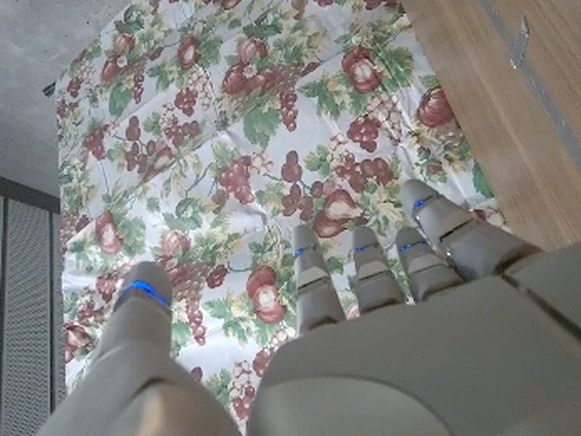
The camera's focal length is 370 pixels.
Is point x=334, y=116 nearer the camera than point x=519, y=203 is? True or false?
false
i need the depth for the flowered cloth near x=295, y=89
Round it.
approx. 0.71 metres
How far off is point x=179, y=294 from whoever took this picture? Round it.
approx. 0.67 metres
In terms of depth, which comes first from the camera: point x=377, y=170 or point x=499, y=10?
point x=499, y=10
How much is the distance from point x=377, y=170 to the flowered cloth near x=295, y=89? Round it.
approx. 0.22 metres
